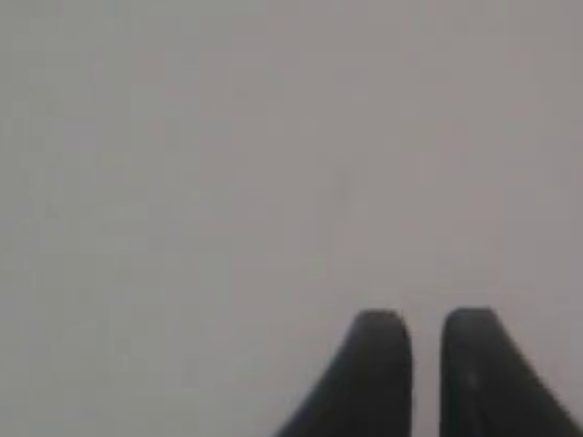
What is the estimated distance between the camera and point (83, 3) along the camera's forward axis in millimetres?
400

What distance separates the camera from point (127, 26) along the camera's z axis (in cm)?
39.6

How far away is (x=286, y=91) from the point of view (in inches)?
15.14

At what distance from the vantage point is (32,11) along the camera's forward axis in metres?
0.40

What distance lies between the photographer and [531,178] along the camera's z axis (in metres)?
0.37

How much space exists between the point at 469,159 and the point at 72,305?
0.503 feet

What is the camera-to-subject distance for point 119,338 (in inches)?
15.45

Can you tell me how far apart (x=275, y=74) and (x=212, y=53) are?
0.03 metres

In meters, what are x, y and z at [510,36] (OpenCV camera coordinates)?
(0.079, -0.066, 0.370)

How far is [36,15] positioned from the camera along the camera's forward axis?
40.3cm

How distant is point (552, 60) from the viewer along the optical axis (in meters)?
0.37

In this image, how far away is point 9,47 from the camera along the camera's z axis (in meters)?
0.40

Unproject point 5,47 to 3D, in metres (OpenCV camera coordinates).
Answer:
(-0.106, -0.064, 0.404)

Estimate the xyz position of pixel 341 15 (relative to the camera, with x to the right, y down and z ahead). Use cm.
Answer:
(1.8, -7.5, 38.2)
